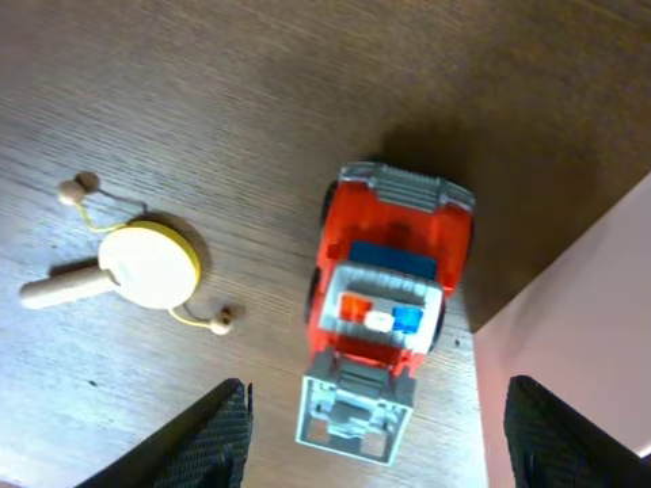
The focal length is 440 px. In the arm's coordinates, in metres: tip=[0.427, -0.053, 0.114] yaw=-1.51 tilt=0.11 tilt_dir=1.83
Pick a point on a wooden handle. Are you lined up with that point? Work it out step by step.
Wooden handle: pixel (86, 282)
Spot straight below the gripper: (400, 254)
Gap right in the image ≈ -0.169 m
Gap up in the image ≈ -0.052 m
Image right, in the arm's axes = (cos(yaw), sin(yaw)) = (cos(-1.51), sin(-1.51)) = (0.061, -0.998)
Image up, in the arm's axes = (-sin(yaw), cos(yaw)) = (0.998, 0.061)
Move = gap right × image right + gap up × image up = -0.169 × (0.061, -0.998) + (-0.052) × (0.998, 0.061) = (-0.062, 0.165) m
New position = tip + move = (0.427, -0.053) + (-0.062, 0.165) = (0.365, 0.112) m
Distance to move = √((-0.062)² + 0.165²) = 0.176 m
Lined up (within 0.02 m)? 0.176 ≥ 0.02, so no
